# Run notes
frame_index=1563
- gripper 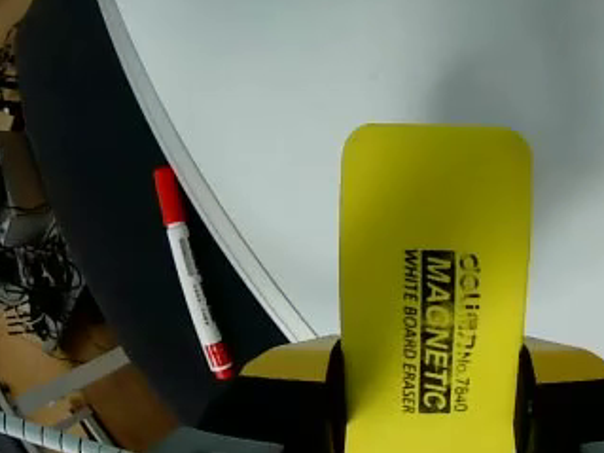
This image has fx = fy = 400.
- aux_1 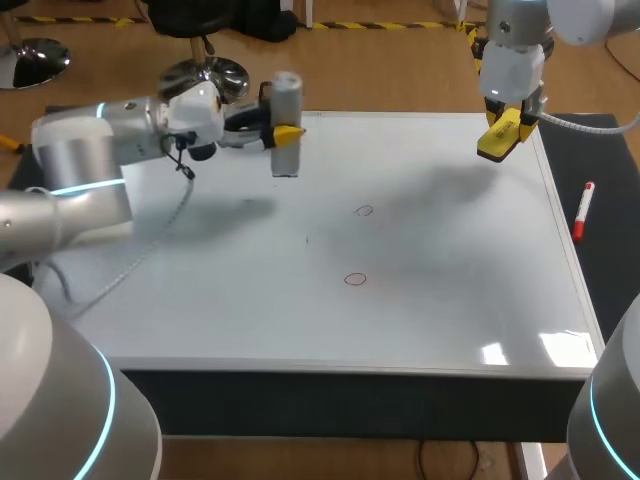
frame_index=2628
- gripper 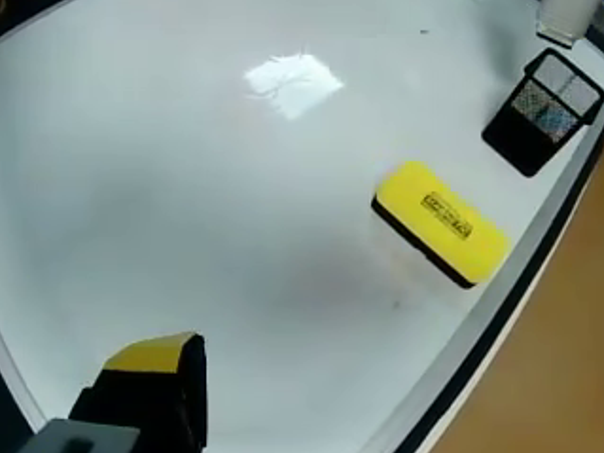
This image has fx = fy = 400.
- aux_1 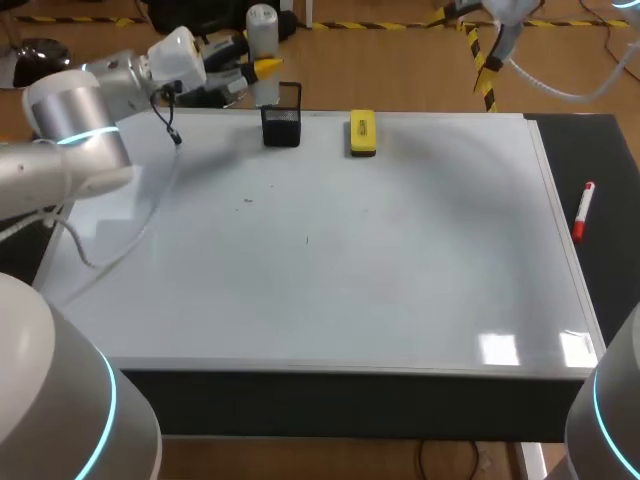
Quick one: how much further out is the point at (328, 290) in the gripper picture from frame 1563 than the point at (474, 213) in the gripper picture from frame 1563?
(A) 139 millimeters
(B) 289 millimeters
A

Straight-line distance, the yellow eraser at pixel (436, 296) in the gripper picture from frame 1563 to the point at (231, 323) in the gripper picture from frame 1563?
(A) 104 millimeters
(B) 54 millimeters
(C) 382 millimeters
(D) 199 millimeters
D

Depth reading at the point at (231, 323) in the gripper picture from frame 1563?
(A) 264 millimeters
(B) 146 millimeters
A

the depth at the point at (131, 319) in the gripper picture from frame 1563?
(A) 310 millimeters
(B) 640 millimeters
A

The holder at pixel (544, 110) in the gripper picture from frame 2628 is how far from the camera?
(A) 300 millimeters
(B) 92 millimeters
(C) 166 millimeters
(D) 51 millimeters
A

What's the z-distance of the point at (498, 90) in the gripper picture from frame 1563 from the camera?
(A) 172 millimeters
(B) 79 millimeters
A

